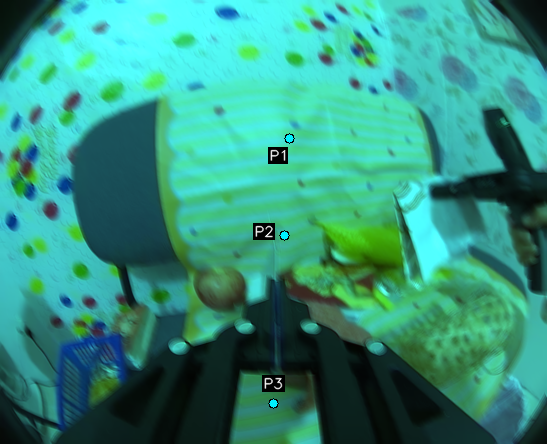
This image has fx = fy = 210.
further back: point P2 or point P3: point P2
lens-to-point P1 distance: 29.7 centimetres
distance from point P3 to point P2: 24.5 centimetres
